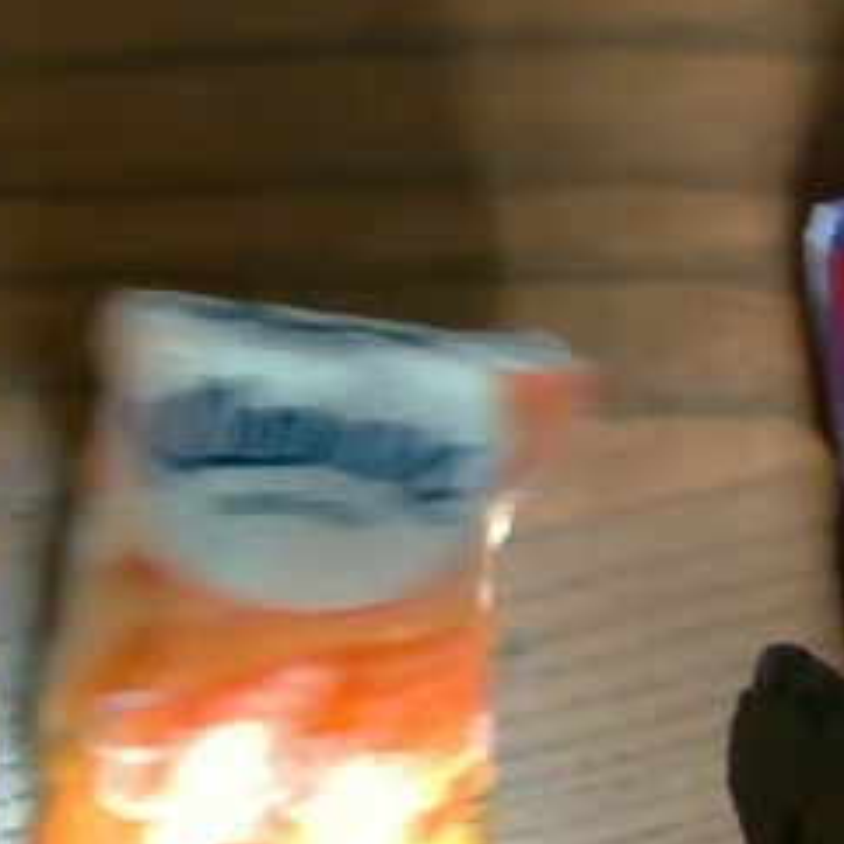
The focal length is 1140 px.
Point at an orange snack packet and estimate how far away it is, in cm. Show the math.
Pixel: (320, 450)
Edge pixels: (66, 602), (485, 667)
Size in the image = sqrt((485 - 66)**2 + (667 - 602)**2) = 424 px
Real size ~ 4.2 cm
Depth = focal length * real size / size in the image = 1140 * 4.2 / 424 = 11.3 cm
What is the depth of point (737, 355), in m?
0.152
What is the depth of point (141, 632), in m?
0.107
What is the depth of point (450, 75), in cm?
13.8
